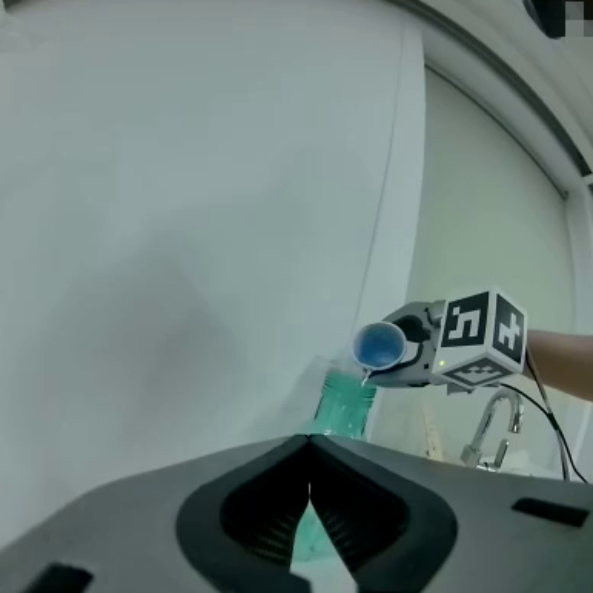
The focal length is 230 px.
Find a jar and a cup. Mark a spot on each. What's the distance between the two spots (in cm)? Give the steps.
Jar: pixel (344, 400), depth ≈ 25.2 cm
Cup: pixel (381, 347), depth ≈ 31.6 cm
Offset across the image ≈ 8.1 cm
Depth offset = 31.6 − 25.2 = 6.4 cm
Distance = √(offset across the image² + depth offset²) = √(8.1² + 6.4²) = 10.3 cm
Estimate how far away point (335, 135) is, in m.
0.401
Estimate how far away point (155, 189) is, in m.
0.323
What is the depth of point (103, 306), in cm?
30.4
